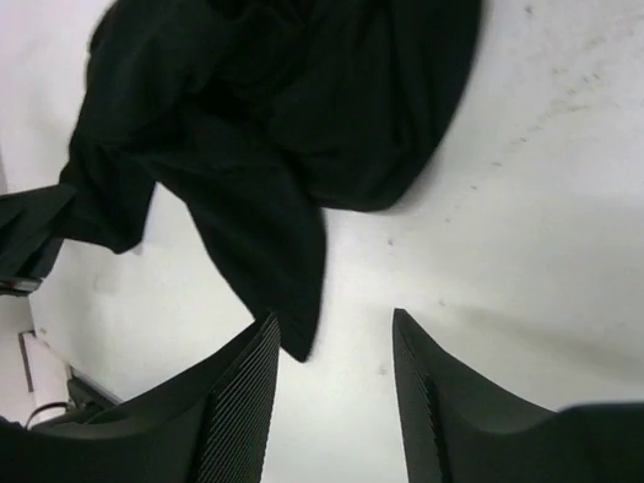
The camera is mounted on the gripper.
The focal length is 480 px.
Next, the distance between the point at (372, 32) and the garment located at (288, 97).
1.9 in
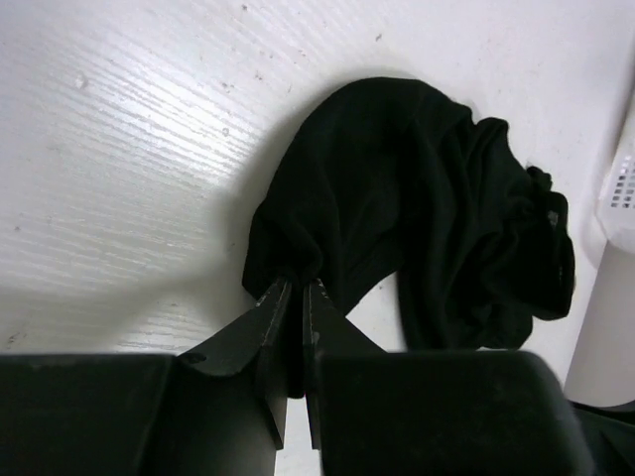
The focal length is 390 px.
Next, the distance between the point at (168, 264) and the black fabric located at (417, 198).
5.4 in
